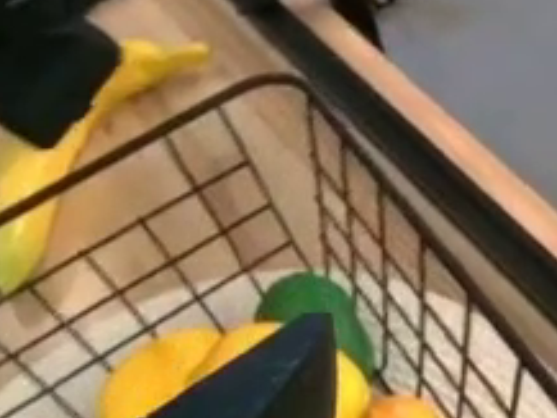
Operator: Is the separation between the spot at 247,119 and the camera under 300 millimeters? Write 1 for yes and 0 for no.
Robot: 0
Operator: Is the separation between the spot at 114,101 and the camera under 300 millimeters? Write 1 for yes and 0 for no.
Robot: 0
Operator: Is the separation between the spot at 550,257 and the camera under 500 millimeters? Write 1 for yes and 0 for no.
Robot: 1
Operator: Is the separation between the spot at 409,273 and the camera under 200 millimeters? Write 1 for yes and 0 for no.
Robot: 0
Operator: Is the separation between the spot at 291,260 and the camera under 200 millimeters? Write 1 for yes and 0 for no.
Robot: 0
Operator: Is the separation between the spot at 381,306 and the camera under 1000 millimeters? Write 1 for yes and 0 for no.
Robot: 1
